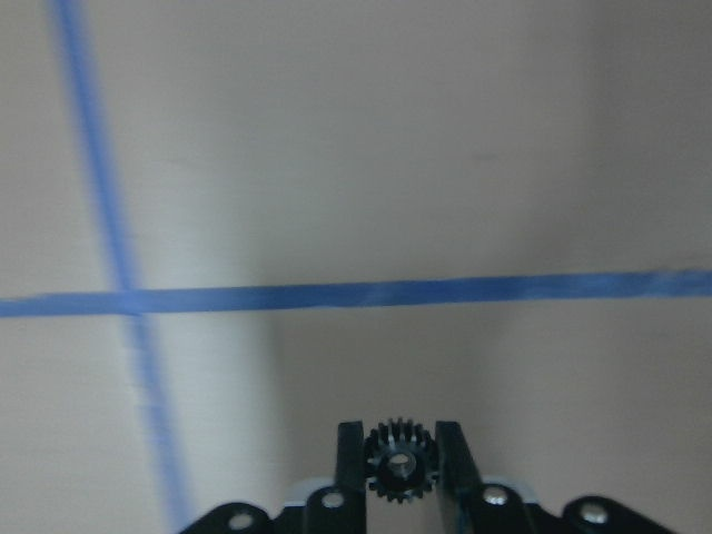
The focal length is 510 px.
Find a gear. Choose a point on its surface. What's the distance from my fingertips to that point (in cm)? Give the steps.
Where the fingertips would meet: pixel (398, 453), depth ~ 16.0 cm
Gear: pixel (402, 451), depth ~ 14.6 cm
Ahead = object depth - fingertip depth = 14.6 - 16.0 = -1.4 cm
Right of the fingertips ~ 0.0 cm
Down from the fingertips ~ -0.6 cm
Total distance = sqrt(ahead**2 + right**2 + down**2) = sqrt((-1.4)**2 + 0.0**2 + (-0.6)**2) = 1.5 cm
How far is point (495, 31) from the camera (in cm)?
18.7
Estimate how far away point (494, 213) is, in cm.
20.2
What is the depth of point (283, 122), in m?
0.20
